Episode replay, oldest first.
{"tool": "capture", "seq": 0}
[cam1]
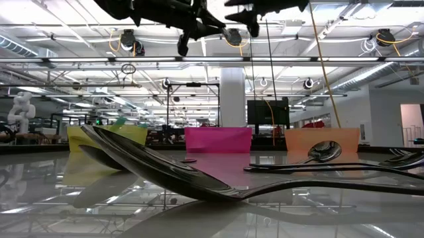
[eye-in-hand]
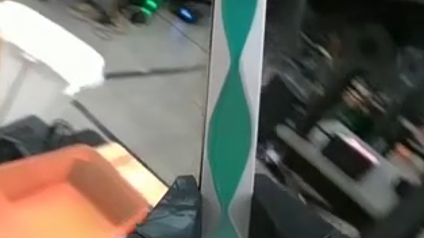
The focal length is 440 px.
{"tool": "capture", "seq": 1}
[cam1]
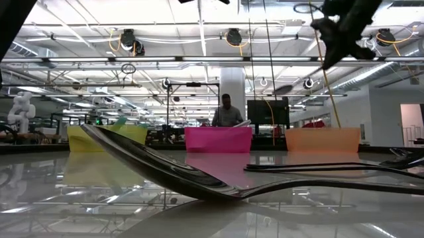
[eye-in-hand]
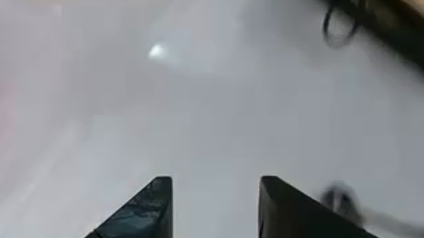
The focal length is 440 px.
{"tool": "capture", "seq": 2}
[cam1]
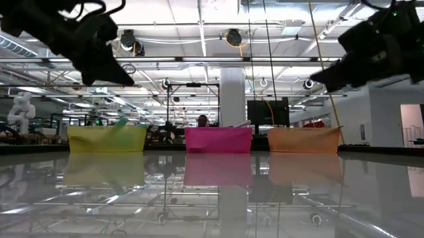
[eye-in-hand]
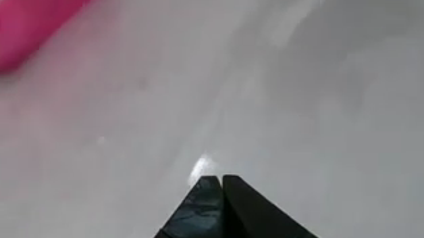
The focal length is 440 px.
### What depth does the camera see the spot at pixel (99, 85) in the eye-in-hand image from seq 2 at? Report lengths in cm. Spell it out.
thirty-one centimetres

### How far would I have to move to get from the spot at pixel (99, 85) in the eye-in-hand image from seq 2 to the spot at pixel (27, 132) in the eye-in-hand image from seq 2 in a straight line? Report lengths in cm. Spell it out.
six centimetres

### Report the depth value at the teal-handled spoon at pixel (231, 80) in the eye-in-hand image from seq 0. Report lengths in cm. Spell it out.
nine centimetres

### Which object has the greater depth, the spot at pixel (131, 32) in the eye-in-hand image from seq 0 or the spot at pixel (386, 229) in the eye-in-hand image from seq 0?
the spot at pixel (131, 32) in the eye-in-hand image from seq 0

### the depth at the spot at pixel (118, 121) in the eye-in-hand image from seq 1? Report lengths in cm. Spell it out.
forty-three centimetres

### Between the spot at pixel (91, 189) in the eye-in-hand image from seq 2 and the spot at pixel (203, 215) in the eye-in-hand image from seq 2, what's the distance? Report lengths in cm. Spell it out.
nineteen centimetres

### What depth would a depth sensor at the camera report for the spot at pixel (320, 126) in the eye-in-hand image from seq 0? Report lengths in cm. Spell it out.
one hundred seven centimetres

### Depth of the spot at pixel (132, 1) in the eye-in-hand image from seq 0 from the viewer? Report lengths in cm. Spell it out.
four hundred fifty-four centimetres

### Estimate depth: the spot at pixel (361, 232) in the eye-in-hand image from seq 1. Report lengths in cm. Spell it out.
eight centimetres

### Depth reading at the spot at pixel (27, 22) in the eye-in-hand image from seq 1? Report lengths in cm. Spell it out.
forty-three centimetres

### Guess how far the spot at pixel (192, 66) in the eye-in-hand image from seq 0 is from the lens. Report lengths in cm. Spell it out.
four hundred eighty-eight centimetres

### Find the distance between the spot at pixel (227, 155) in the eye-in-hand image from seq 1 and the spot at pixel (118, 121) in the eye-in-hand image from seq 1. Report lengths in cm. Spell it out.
twelve centimetres

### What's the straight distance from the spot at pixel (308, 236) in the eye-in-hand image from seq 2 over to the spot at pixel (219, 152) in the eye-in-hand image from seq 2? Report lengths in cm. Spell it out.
twenty-two centimetres

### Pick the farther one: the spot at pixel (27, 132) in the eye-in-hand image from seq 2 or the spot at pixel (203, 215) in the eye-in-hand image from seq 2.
the spot at pixel (27, 132) in the eye-in-hand image from seq 2

